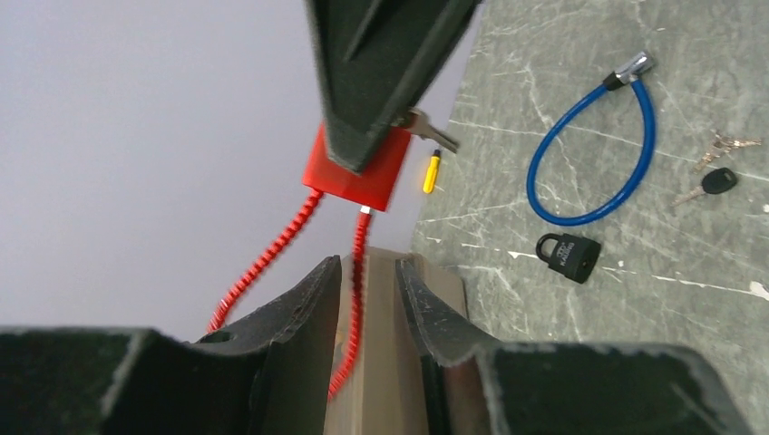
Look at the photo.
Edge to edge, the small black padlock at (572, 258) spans 5cm.
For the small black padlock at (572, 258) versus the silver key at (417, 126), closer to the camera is the silver key.
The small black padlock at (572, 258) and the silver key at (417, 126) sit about 43cm from each other.
